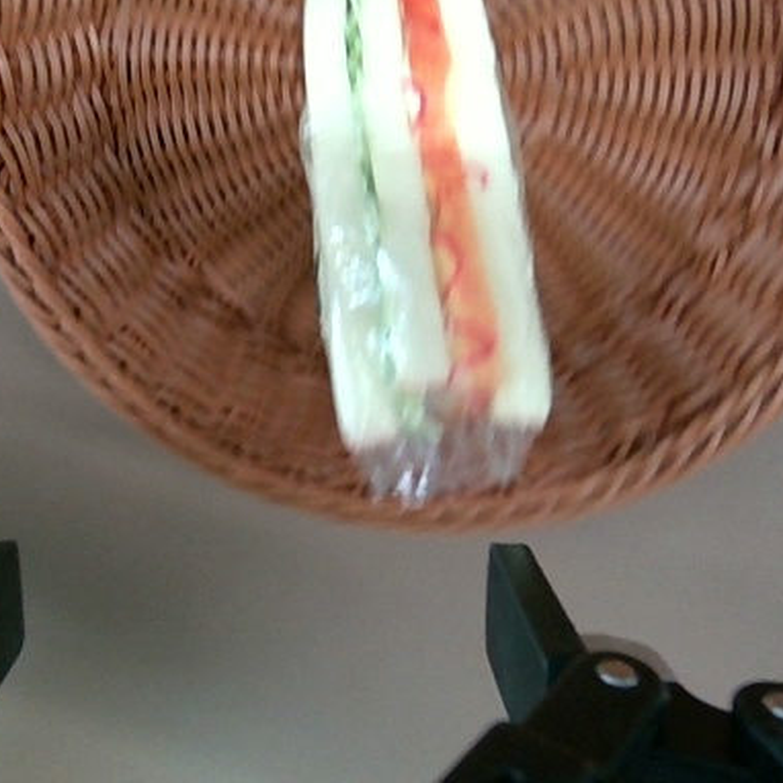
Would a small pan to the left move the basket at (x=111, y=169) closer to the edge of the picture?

no

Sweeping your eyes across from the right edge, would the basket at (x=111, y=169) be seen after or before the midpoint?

after

